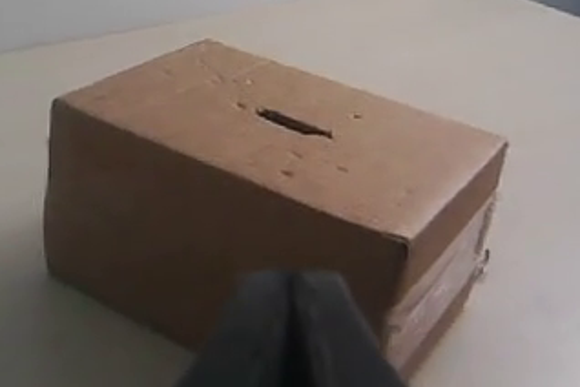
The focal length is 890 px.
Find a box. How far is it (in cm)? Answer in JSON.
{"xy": [208, 165], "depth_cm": 40.2}
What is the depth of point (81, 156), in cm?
44.2
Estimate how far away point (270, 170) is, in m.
0.402
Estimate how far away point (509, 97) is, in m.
0.788
